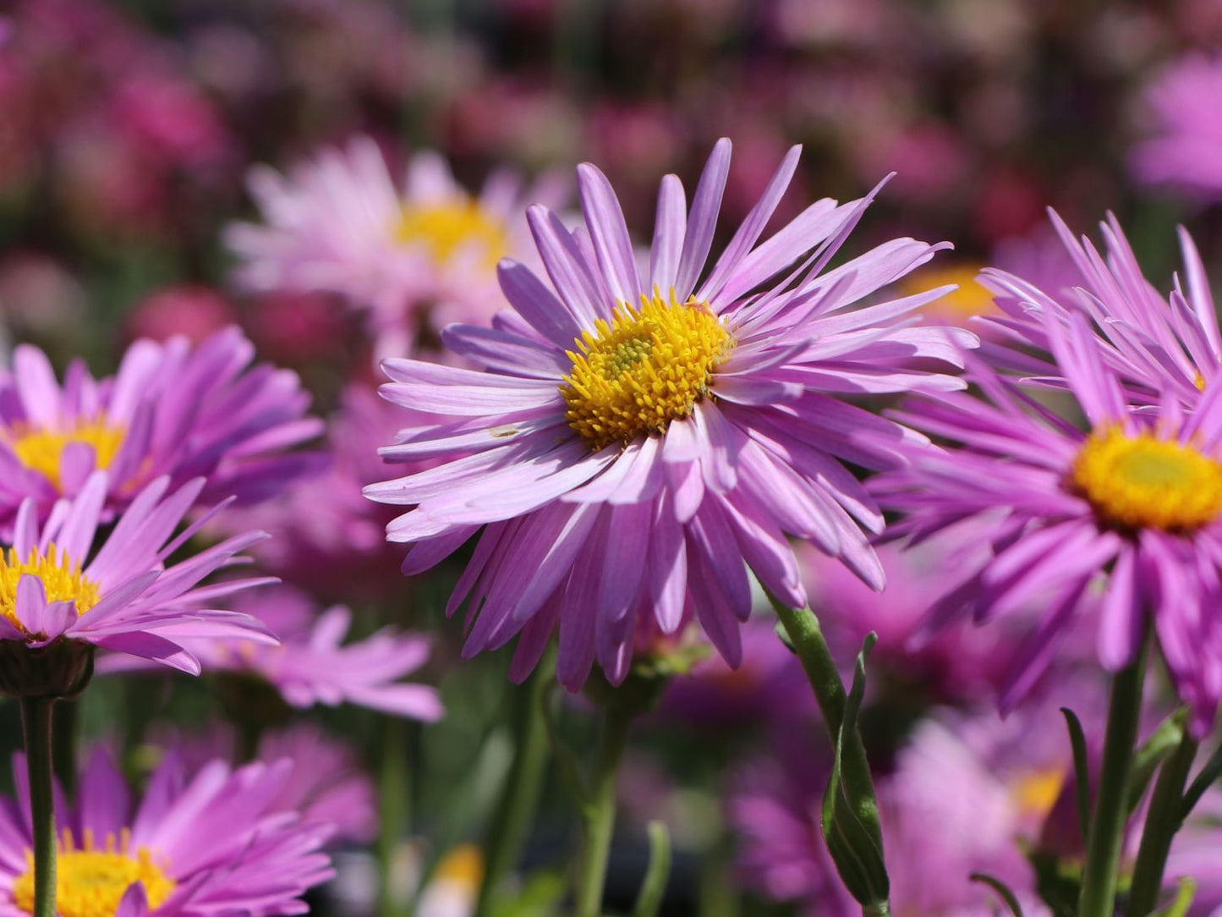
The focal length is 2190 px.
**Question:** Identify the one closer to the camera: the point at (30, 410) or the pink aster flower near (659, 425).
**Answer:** pink aster flower near (659, 425)

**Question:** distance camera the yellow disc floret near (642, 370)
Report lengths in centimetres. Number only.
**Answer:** 16.8

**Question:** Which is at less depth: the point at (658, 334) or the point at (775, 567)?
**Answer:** point at (775, 567)

